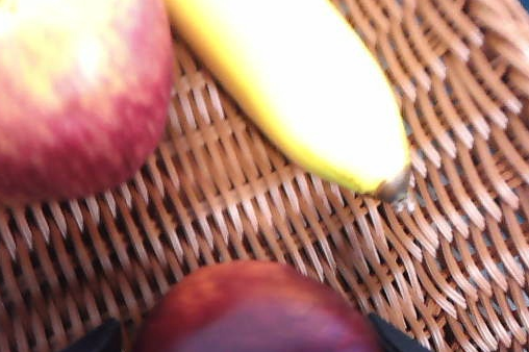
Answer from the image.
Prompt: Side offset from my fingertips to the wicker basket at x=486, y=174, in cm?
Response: right by 6.6 cm

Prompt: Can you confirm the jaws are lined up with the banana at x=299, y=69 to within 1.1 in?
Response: no

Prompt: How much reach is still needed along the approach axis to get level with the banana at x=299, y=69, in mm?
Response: 25 mm

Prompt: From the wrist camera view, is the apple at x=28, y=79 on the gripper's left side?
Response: yes

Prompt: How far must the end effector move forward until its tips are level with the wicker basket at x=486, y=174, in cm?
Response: 2.2 cm

